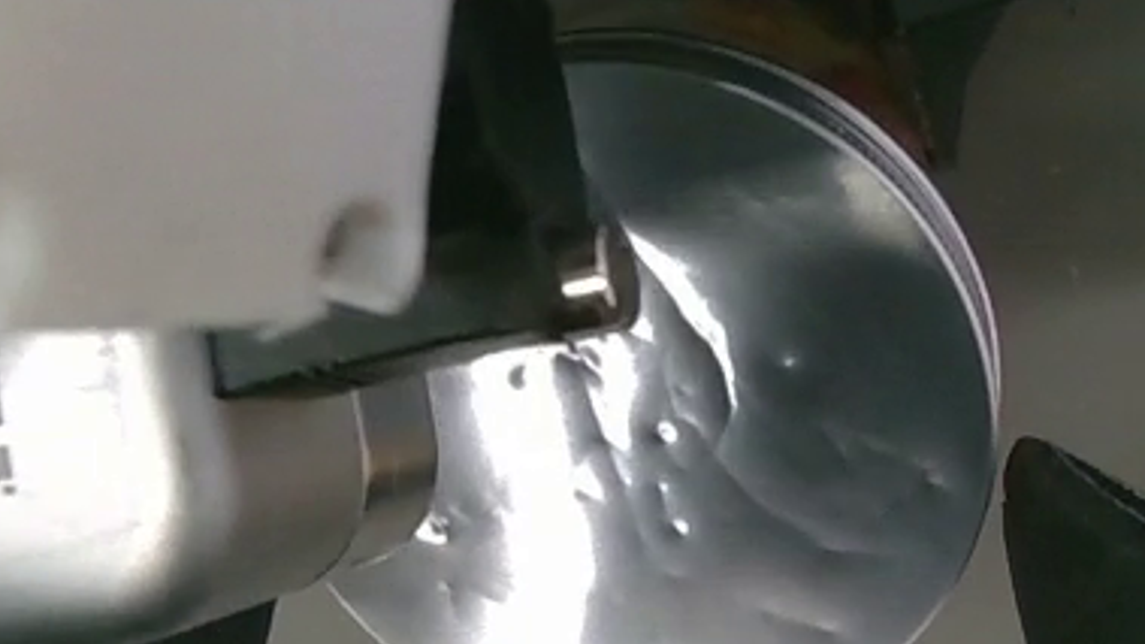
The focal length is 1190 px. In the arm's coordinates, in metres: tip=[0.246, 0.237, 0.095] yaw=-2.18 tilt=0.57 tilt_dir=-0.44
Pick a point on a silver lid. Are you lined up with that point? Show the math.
Silver lid: at (708, 512)
Going straight down, the gripper lands at: (646, 463)
Gap right in the picture ≈ 0.008 m
Gap up in the picture ≈ 0.002 m
Picture right, in the arm's axes = (cos(yaw), sin(yaw)) = (cos(-2.18), sin(-2.18)) = (-0.572, -0.820)
Picture up, in the arm's axes = (-sin(yaw), cos(yaw)) = (0.820, -0.572)
Move = gap right * picture right + gap up * picture up = 0.008 * (-0.572, -0.820) + 0.002 * (0.820, -0.572) = (-0.003, -0.008) m
Target = tip + move = (0.246, 0.237) + (-0.003, -0.008) = (0.243, 0.229) m
Length of the move = sqrt((-0.003)^2 + (-0.008)^2) = 0.009 m
Lined up (within 0.02 m)? 0.009 < 0.02, so yes
